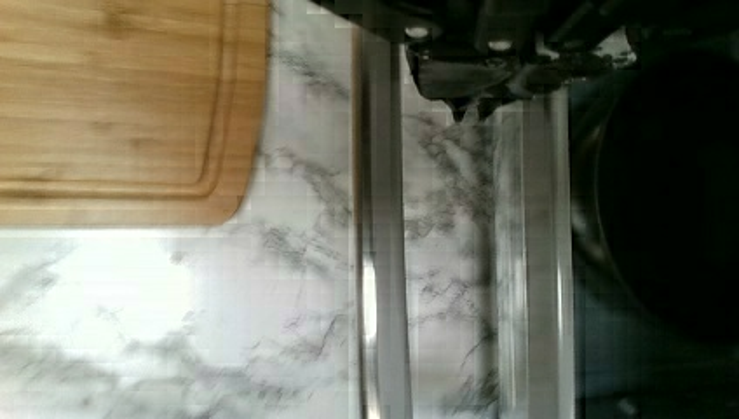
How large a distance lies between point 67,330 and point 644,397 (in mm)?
345

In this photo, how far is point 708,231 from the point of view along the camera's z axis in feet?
1.076

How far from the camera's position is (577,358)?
0.341 metres

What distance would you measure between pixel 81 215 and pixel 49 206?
0.049 feet

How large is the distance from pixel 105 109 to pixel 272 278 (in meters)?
0.129

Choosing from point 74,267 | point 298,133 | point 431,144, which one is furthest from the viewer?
point 431,144

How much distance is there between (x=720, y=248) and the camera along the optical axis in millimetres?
326

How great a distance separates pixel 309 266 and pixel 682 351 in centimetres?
25.7

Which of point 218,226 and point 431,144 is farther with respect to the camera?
point 431,144

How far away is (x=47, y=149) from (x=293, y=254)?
13.9 centimetres

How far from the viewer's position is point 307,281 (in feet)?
1.071

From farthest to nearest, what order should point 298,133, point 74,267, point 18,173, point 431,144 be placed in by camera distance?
point 431,144
point 298,133
point 74,267
point 18,173

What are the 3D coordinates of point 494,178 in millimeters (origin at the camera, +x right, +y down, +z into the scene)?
(80, -17, 369)

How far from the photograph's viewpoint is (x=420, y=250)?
349mm

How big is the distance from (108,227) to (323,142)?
0.425 ft

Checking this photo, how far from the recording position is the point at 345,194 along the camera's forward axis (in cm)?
33.7

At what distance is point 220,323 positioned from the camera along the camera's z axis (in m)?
0.311

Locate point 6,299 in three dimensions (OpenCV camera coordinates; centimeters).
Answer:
(-19.3, 4.9, 27.9)

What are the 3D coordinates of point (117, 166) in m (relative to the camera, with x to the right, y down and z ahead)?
(-0.135, -0.019, 0.280)

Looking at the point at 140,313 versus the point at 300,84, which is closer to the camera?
the point at 140,313

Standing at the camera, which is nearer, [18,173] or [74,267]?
[18,173]

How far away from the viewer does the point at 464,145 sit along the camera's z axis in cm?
36.4

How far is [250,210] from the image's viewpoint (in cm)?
31.8
